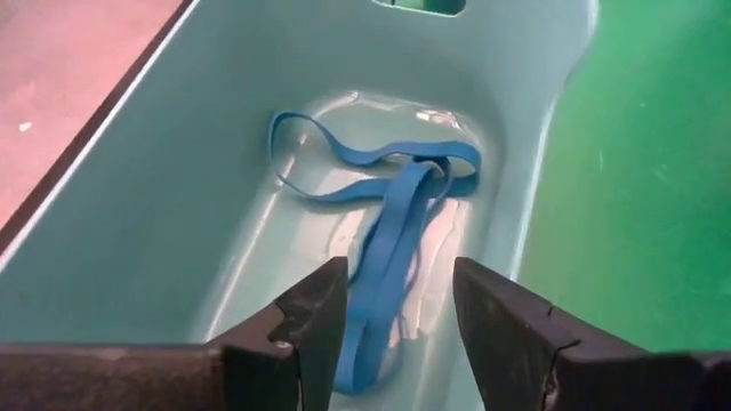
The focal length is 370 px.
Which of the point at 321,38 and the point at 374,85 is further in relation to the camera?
the point at 374,85

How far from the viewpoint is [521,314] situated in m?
0.069

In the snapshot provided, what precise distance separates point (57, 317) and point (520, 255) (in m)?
0.196

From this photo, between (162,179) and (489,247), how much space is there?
181 millimetres

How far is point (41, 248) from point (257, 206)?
12.6cm

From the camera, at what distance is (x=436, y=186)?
246 mm

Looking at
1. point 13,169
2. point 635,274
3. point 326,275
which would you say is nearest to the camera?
point 326,275

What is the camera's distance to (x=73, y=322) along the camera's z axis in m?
0.157

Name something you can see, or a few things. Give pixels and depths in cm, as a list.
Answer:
- teal basket [173,194]: 19.5 cm

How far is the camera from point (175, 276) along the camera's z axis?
0.678 feet

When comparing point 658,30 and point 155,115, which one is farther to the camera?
point 658,30

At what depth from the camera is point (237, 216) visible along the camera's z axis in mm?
245

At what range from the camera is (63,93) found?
5.157 ft

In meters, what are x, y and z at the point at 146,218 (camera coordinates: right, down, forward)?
(-0.111, 0.005, 0.183)

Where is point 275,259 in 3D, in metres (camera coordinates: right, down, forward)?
(-0.061, 0.034, 0.245)

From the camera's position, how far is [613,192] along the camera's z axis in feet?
0.811

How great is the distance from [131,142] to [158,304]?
0.088 m

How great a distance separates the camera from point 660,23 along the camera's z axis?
0.987 feet
